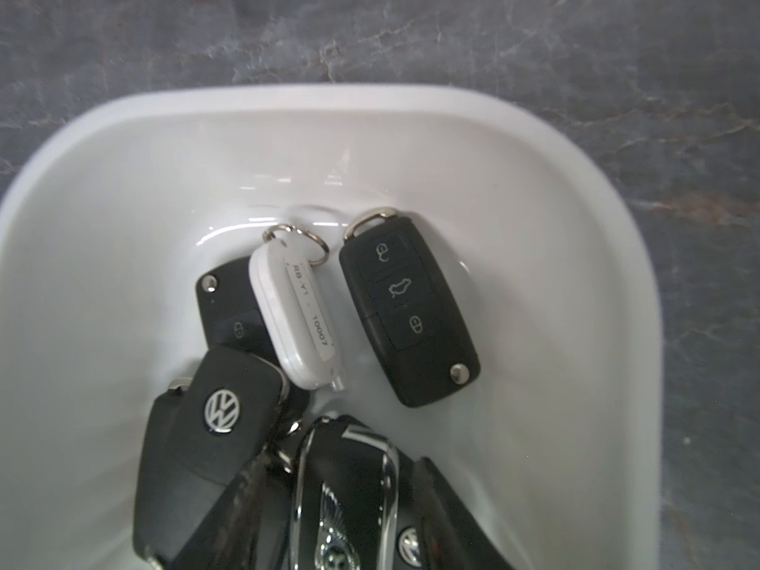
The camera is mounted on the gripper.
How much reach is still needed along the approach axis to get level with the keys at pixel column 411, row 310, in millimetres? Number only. 36
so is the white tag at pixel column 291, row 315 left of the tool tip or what Yes
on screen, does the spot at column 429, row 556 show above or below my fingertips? Below
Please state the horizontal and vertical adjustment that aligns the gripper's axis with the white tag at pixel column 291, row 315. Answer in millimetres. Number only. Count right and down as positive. -17, -30
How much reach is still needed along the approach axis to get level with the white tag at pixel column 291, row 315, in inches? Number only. 1.2
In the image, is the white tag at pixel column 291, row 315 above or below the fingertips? Above
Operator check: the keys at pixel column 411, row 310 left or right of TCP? right
